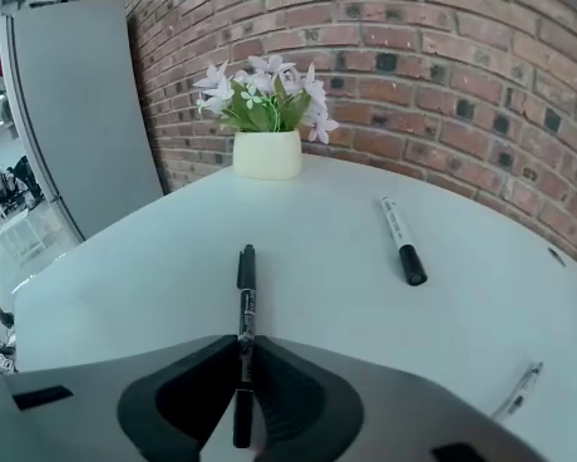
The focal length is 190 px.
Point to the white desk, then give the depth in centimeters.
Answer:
(351, 301), 14.4 centimeters

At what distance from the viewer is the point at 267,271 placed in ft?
0.534

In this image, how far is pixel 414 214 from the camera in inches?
10.60

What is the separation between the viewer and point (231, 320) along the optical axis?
0.400ft

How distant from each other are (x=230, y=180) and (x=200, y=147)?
0.544m

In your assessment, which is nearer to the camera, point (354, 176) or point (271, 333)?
point (271, 333)

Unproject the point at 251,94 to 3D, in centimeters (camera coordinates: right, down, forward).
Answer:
(-4.5, -19.9, 24.3)

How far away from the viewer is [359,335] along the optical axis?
0.121 metres

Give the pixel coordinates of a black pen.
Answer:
(243,301)

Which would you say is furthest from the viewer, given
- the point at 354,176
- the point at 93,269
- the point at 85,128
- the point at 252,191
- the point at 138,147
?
the point at 138,147

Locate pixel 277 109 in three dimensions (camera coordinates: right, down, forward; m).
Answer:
(-0.010, -0.193, 0.279)

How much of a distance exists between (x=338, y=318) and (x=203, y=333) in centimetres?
9.7

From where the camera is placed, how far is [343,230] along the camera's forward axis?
22.1 centimetres

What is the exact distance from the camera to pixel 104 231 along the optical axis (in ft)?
0.615

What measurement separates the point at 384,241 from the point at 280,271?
0.411 feet

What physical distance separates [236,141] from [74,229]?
91.3 cm

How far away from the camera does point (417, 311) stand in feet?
0.454

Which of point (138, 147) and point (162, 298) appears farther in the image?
point (138, 147)

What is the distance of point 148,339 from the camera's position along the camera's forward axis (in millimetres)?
99
